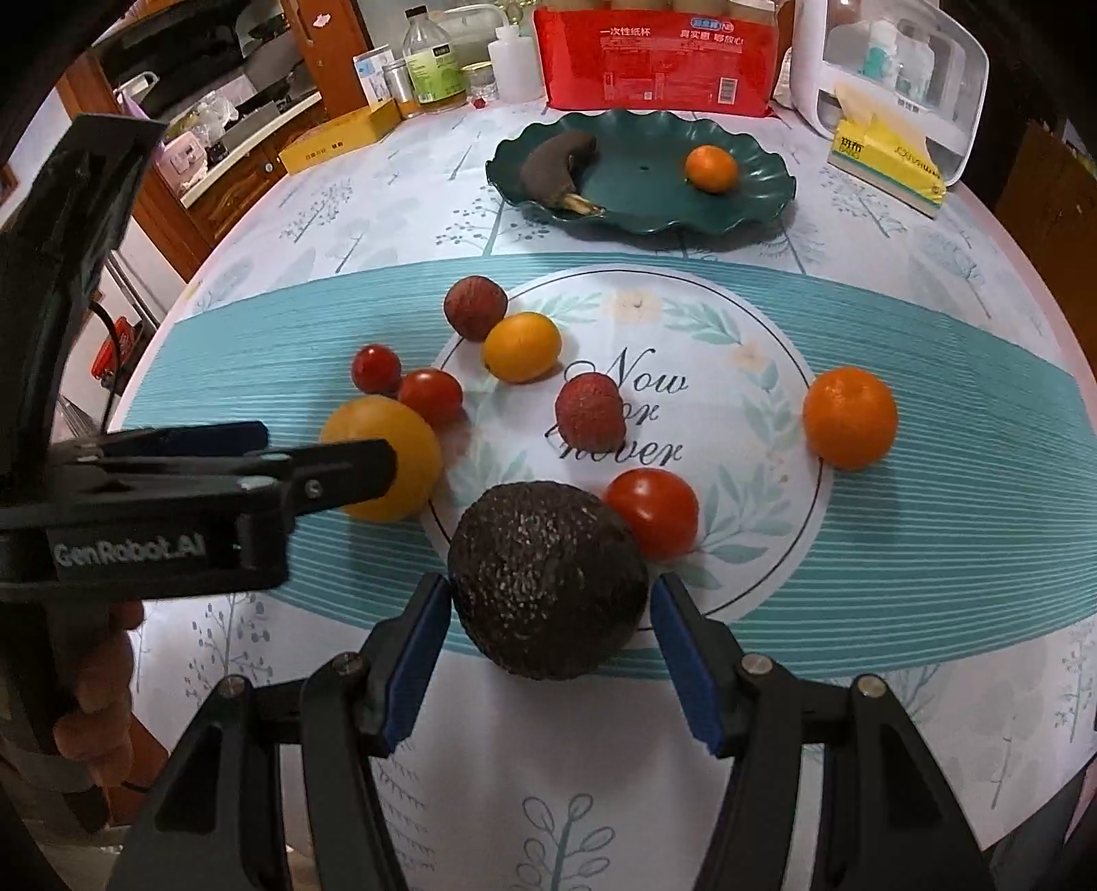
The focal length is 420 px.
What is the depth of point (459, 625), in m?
0.16
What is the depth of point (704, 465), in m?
0.17
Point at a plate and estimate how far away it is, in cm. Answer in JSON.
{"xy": [637, 181], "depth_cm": 25.7}
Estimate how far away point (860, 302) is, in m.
0.20
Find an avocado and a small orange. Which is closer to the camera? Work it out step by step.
Avocado: pixel (546, 567), depth ~ 10.7 cm
Small orange: pixel (851, 416), depth ~ 13.4 cm
Compare the depths: 10.7 < 13.4
Closer to the camera: avocado
